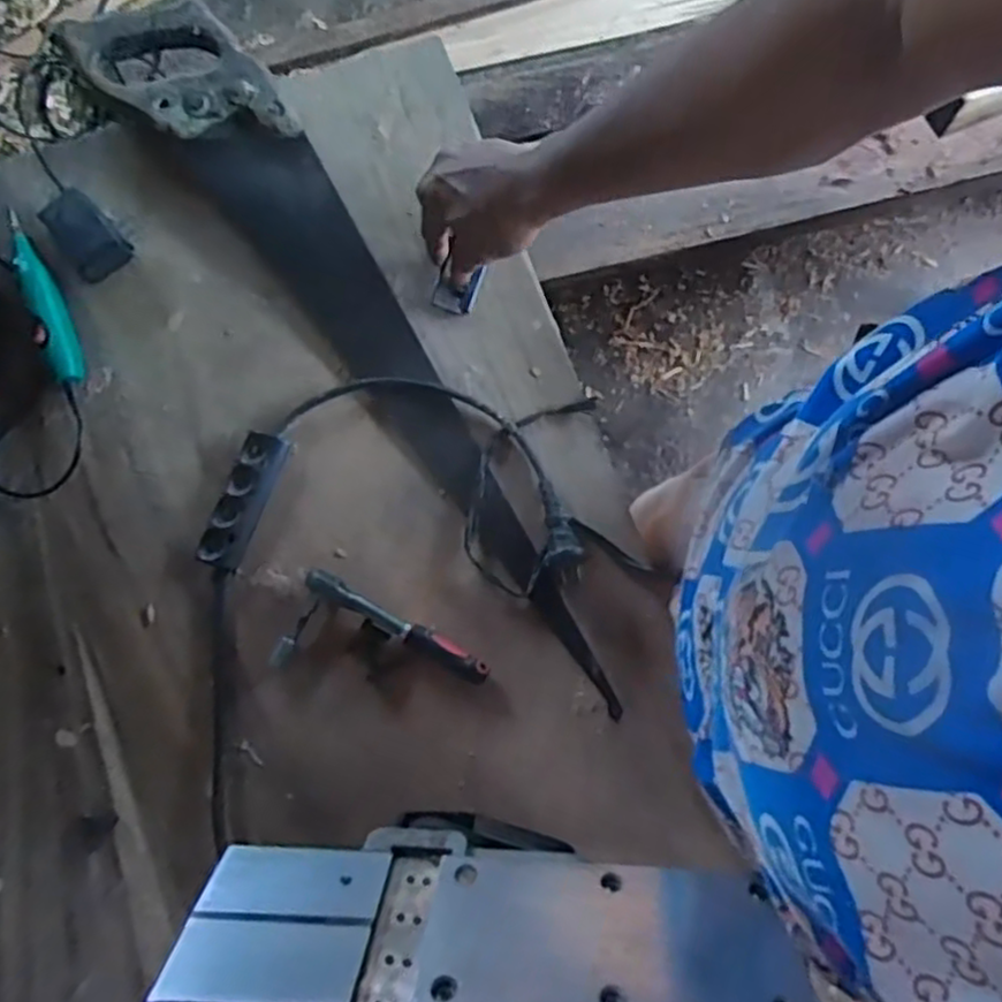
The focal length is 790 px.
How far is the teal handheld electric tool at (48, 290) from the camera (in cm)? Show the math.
Opposite edges: (12, 215), (77, 385)
Real span across the line of sight ≈ 14.5 cm
Apparent span = √((77 - 12)² + (385 - 215)²) = 182 px
Distance = focal length × real span / apparent span = 790 × 14.5 / 182 = 62.9 cm
